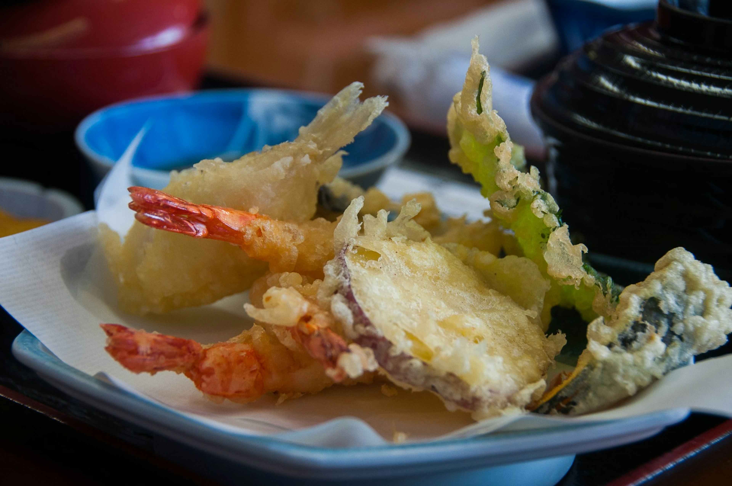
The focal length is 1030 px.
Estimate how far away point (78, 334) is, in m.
0.239
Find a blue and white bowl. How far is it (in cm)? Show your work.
Location: (225, 132)
Opposite edges: (78, 132), (409, 135)
Size in the image = √((409 − 78)² + (135 − 132)²) = 331 px
Real size ≈ 14.0 cm
Distance from the camera = focal length × real size ÷ size in the image = 1030 × 14.0 ÷ 331 = 43.6 cm
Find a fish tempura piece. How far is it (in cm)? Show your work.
Location: (234, 188)
Opposite edges: (120, 302), (384, 98)
Size in the image = √((384 − 120)² + (302 − 98)²) = 334 px
Real size ≈ 8.2 cm
Distance from the camera = focal length × real size ÷ size in the image = 1030 × 8.2 ÷ 334 = 25.3 cm
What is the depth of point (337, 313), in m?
0.207
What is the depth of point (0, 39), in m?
0.405
